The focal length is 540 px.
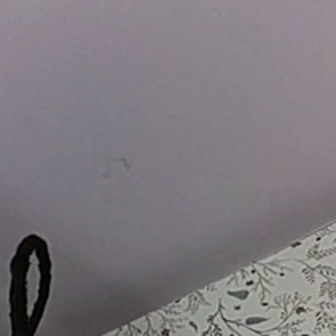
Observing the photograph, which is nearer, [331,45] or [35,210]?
[35,210]

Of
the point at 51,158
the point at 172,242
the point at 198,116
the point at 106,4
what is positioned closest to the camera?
the point at 106,4

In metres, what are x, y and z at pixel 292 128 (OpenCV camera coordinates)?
(0.184, -0.061, 0.795)

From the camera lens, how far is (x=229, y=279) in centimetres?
76.6

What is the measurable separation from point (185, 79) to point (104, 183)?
0.177 metres

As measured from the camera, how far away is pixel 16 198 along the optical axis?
691mm

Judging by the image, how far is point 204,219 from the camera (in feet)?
2.617

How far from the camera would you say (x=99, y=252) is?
2.487 ft

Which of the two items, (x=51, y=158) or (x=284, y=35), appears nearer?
(x=51, y=158)

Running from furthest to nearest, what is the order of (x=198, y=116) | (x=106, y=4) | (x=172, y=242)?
(x=172, y=242) → (x=198, y=116) → (x=106, y=4)

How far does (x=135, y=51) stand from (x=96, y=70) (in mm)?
56

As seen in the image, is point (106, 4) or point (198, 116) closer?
point (106, 4)

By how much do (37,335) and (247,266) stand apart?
0.329m

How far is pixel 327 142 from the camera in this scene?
2.710 feet

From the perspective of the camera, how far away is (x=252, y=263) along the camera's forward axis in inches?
33.77

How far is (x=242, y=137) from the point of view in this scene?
2.538 feet

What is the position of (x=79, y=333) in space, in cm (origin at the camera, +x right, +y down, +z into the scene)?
(-13.8, 24.8, 78.9)

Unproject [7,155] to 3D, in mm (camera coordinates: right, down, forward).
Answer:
(-203, -18, 669)

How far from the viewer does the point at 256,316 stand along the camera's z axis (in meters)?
0.684

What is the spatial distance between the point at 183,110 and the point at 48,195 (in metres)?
0.212

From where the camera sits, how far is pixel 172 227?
2.569 feet

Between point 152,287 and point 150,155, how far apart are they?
8.25 inches

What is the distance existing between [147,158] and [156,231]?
112 mm
